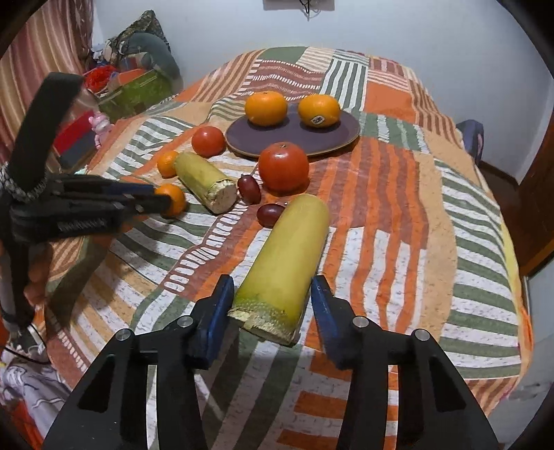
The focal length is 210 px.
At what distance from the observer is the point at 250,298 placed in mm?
99

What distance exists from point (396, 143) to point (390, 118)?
0.100m

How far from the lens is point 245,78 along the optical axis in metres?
0.448

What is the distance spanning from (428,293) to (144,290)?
0.213 m

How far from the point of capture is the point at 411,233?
0.523ft

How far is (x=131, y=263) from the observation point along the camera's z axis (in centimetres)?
14.1

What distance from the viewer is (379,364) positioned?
5.2cm

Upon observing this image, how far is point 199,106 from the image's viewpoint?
42.7cm

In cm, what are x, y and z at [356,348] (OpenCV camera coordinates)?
(3.0, 4.2, 6.4)

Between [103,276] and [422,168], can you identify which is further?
[422,168]

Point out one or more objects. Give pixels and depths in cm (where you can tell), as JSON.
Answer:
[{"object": "purple plate", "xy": [294, 138]}, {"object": "patchwork cloth", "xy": [398, 207], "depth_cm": 18.0}]

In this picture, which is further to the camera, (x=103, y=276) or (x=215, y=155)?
(x=215, y=155)

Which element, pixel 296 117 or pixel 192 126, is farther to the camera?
pixel 192 126

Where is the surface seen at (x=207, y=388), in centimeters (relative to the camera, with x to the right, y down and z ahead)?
(-3.4, 8.5, 8.8)

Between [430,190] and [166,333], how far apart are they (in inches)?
10.84

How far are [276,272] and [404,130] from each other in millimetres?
328

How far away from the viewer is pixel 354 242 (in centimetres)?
15.8

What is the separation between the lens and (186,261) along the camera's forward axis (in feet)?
0.472
